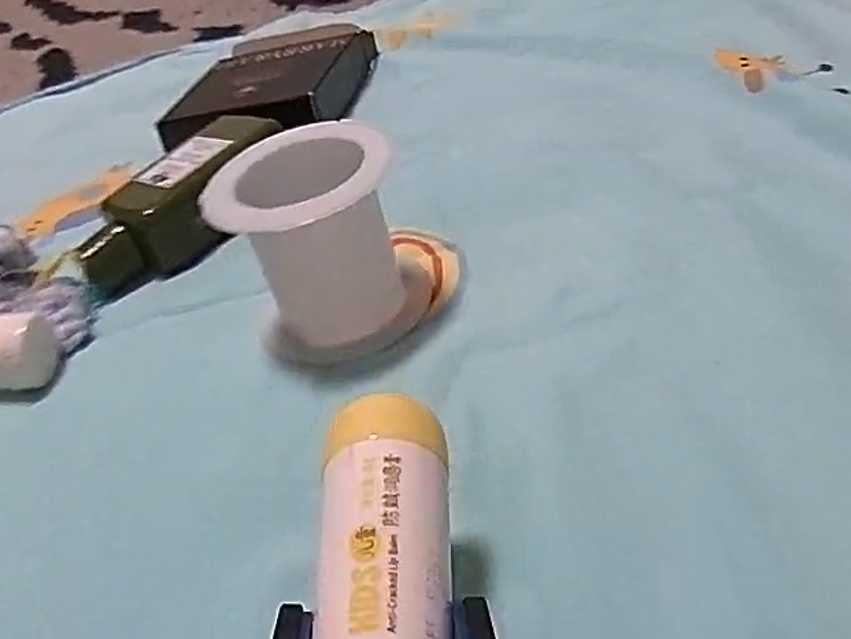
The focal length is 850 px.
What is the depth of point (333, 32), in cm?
34.9
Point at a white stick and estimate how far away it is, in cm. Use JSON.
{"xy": [385, 609], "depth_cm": 11.1}
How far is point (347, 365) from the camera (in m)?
0.208
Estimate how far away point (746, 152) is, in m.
0.237
